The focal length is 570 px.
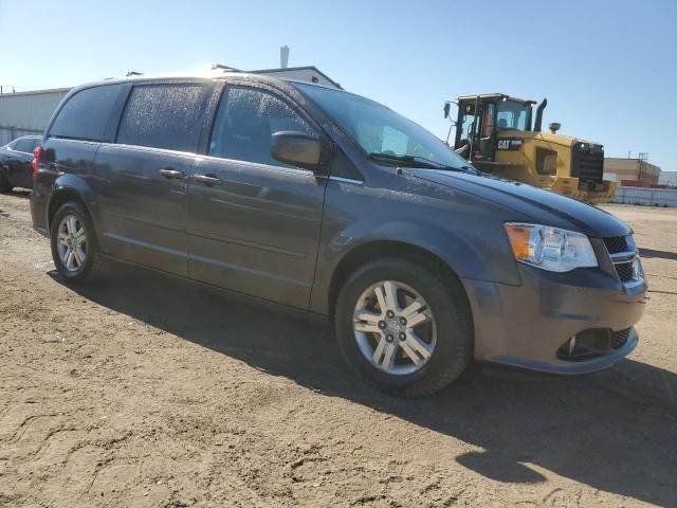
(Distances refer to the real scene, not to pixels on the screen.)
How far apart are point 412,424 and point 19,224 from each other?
8238mm

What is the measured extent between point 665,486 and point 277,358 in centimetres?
230

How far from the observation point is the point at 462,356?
307 cm

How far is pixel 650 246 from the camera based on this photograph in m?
13.1

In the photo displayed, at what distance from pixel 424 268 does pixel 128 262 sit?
2769 millimetres

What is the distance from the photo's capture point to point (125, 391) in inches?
125

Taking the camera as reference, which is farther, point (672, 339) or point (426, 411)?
point (672, 339)

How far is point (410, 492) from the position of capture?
2.34m

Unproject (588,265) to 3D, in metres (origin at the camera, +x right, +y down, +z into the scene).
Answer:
(1.31, 0.06, 2.99)

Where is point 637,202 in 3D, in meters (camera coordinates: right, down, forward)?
(23.20, -3.98, 44.44)

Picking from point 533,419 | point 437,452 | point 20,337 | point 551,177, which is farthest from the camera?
point 551,177

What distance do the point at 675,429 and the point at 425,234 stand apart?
1738mm

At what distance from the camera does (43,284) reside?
5.38 m

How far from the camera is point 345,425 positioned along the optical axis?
114 inches

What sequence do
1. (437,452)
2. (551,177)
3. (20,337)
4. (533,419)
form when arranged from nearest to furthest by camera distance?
(437,452) < (533,419) < (20,337) < (551,177)

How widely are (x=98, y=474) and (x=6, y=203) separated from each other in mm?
11376

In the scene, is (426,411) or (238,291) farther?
(238,291)

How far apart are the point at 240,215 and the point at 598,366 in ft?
7.76

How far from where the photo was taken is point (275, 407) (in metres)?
3.05

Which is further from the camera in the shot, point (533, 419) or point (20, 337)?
point (20, 337)

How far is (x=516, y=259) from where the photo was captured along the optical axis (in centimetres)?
293

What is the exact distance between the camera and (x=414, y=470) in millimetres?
2518

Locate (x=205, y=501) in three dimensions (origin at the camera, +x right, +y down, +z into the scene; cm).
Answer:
(-51, 95, 221)
